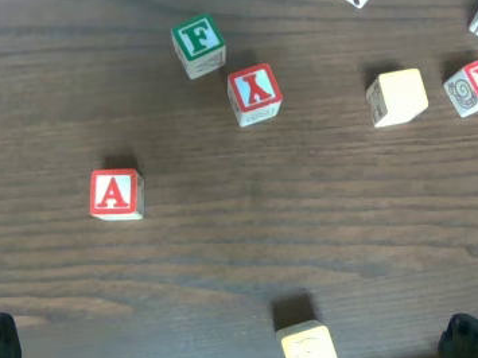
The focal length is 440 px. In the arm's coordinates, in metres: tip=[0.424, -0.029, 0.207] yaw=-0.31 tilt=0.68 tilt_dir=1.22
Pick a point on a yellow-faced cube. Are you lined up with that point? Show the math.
Yellow-faced cube: at (306, 338)
Where the gripper would land if lowered vertically: (215, 301)
Error right in the image ≈ 0.057 m
Error up in the image ≈ -0.022 m
Image right, in the arm's axes = (cos(yaw), sin(yaw)) = (cos(-0.31), sin(-0.31)) = (0.952, -0.305)
Image up, in the arm's axes = (-sin(yaw), cos(yaw)) = (0.305, 0.952)
Move = error right · image right + error up · image up = 0.057 · (0.952, -0.305) + (-0.022) · (0.305, 0.952) = (0.048, -0.038) m
Target = tip + move = (0.424, -0.029) + (0.048, -0.038) = (0.472, -0.067) m
Distance to move = √(0.048² + (-0.038)²) = 0.061 m
Lined up (within 0.02 m)? 0.061 ≥ 0.02, so no
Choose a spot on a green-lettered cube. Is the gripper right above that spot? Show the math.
Green-lettered cube: at (198, 38)
Where the gripper would land if lowered vertically: (215, 301)
Error right in the image ≈ -0.014 m
Error up in the image ≈ 0.182 m
Image right, in the arm's axes = (cos(yaw), sin(yaw)) = (cos(-0.31), sin(-0.31)) = (0.952, -0.305)
Image up, in the arm's axes = (-sin(yaw), cos(yaw)) = (0.305, 0.952)
Move = error right · image right + error up · image up = -0.014 · (0.952, -0.305) + 0.182 · (0.305, 0.952) = (0.042, 0.178) m
Target = tip + move = (0.424, -0.029) + (0.042, 0.178) = (0.466, 0.149) m
Distance to move = √(0.042² + 0.178²) = 0.183 m
Lined up (within 0.02 m)? 0.183 ≥ 0.02, so no
